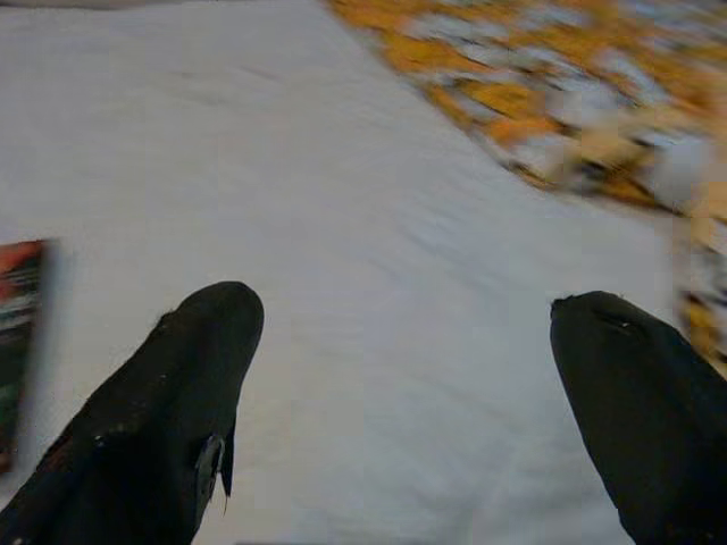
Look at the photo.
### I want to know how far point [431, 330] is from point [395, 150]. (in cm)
About 25.5 centimetres.

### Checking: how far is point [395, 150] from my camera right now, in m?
The camera is 0.510 metres from point [395, 150].

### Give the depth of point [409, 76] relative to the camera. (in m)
About 0.651 metres.

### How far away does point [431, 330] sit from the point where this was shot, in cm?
It's roughly 32.8 centimetres from the lens.

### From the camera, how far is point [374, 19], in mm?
It's roughly 843 millimetres from the lens.

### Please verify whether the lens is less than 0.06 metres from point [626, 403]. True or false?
false

